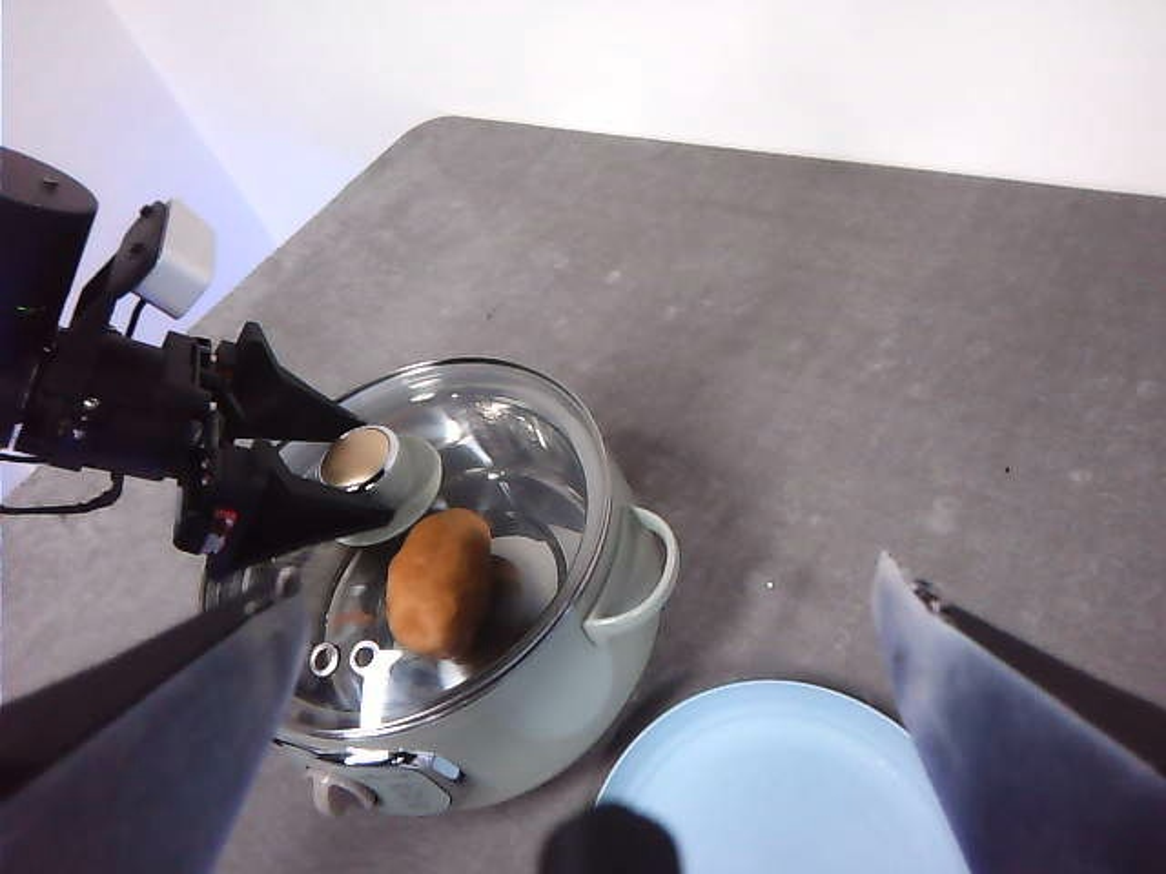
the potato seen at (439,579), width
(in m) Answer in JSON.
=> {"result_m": 0.06}
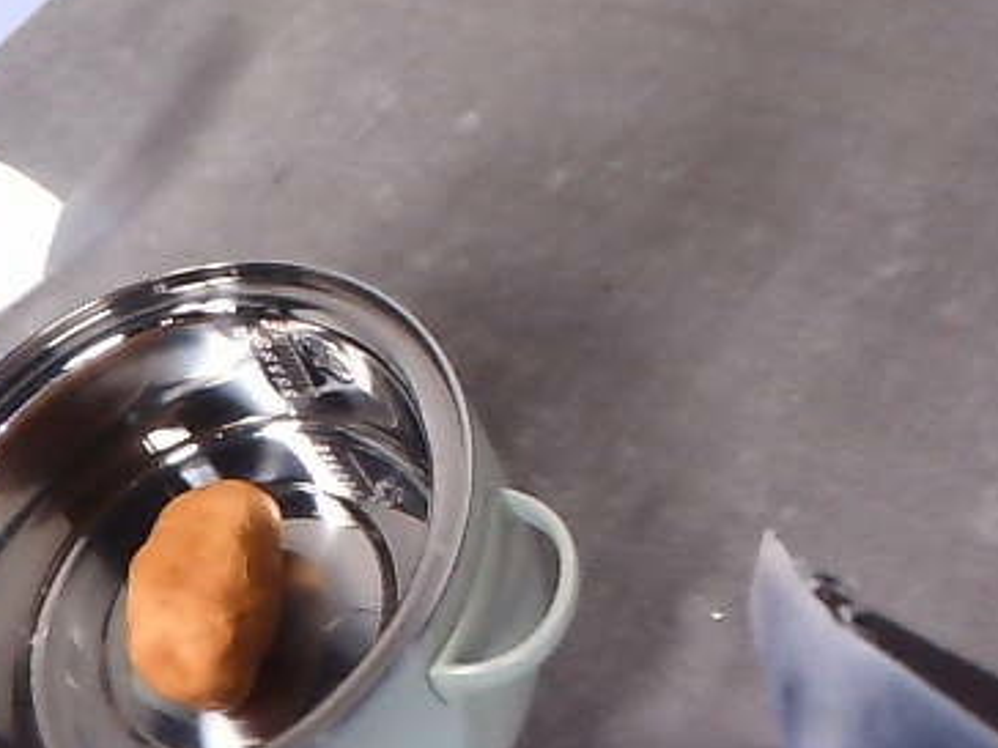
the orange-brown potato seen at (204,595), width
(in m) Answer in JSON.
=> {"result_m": 0.06}
